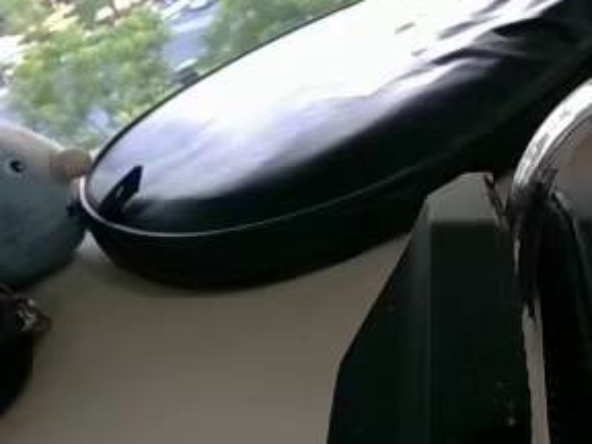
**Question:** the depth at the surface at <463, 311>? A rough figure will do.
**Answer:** 7 centimeters.

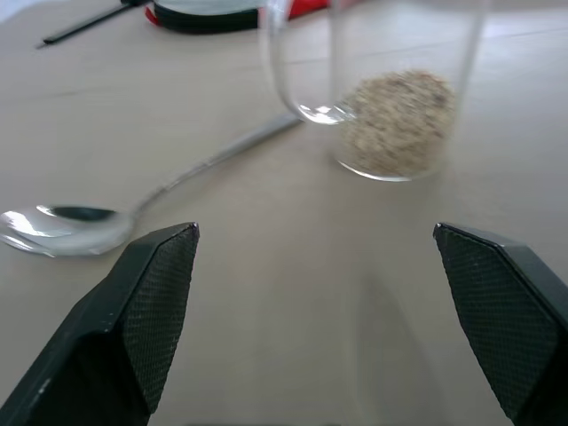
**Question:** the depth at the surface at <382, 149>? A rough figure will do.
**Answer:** 18 centimeters.

